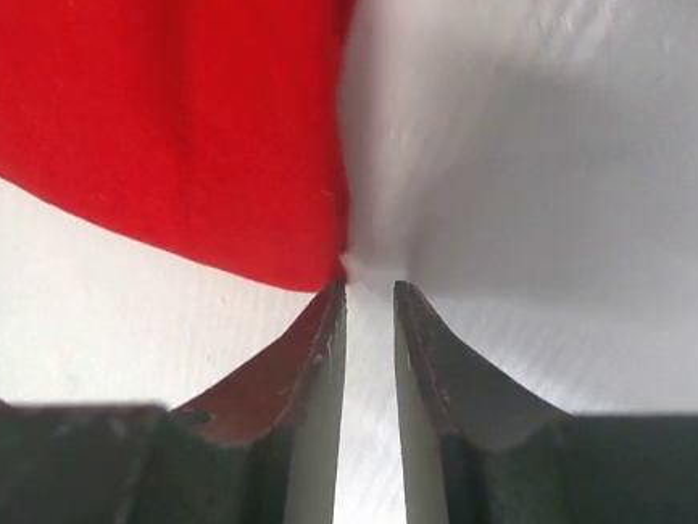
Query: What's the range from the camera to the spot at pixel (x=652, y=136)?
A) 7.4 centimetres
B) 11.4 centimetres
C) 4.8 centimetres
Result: B
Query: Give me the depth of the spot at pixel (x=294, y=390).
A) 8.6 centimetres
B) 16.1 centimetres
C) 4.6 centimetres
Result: A
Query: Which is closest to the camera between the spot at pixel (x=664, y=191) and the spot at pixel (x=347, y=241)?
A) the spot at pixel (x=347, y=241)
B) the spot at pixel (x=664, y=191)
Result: B
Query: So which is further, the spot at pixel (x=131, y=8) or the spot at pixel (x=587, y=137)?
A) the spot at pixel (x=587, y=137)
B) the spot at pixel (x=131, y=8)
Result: B
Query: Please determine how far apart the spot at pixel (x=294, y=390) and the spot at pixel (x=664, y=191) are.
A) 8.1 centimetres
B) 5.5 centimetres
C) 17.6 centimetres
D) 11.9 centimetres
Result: A
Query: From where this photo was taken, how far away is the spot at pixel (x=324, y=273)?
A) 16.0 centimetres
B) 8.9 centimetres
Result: A
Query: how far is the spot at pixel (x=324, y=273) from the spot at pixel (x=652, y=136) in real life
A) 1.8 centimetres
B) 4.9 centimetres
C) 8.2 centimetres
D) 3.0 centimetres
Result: C
